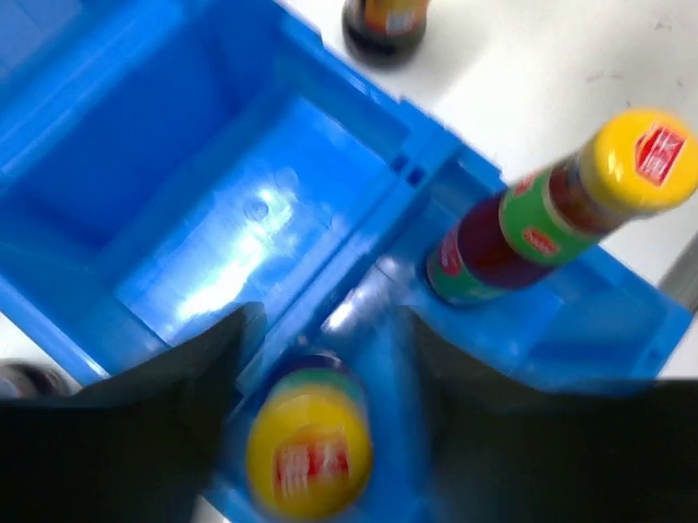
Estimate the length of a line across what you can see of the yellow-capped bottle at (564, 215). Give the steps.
Real size ~ 3.4 cm
Endpoints: (541, 171), (583, 249)
Size in the image = sqrt((583 - 541)**2 + (249 - 171)**2) = 89 px
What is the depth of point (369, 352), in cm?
29.9
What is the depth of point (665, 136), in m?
0.129
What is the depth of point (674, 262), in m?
0.326
